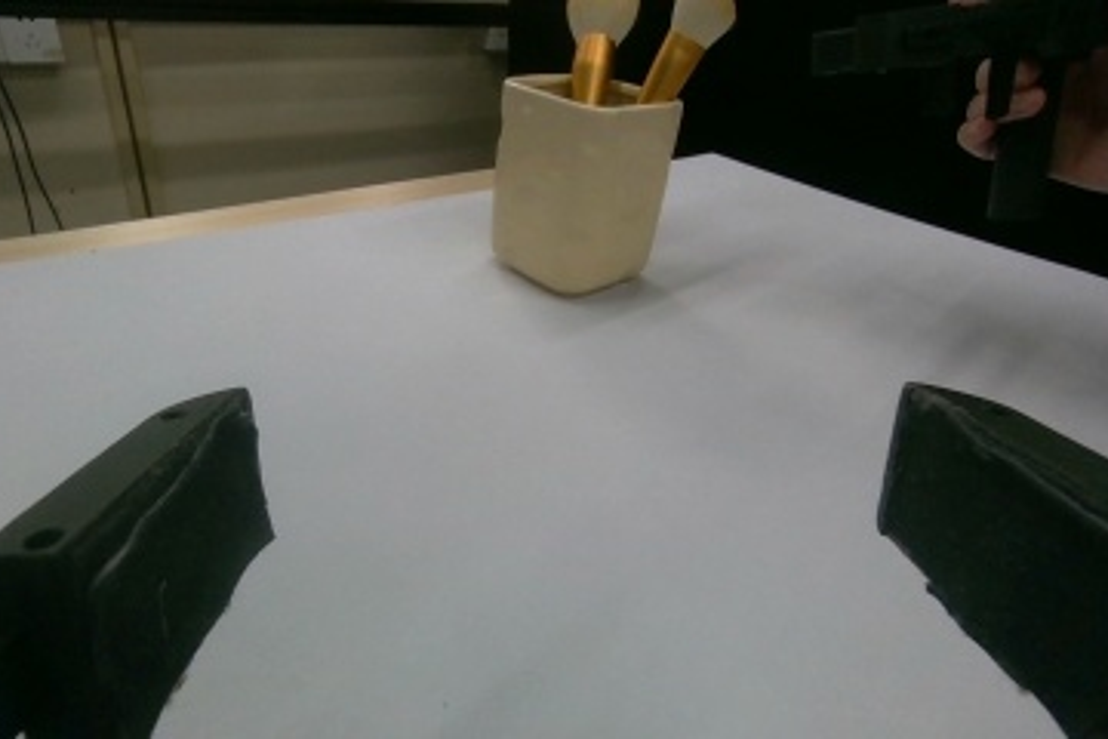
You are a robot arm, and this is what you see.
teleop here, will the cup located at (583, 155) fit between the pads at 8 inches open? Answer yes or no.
yes

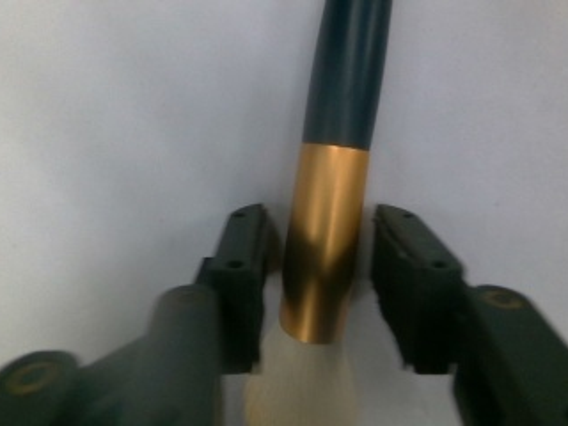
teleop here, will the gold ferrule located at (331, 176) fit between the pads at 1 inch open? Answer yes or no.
yes

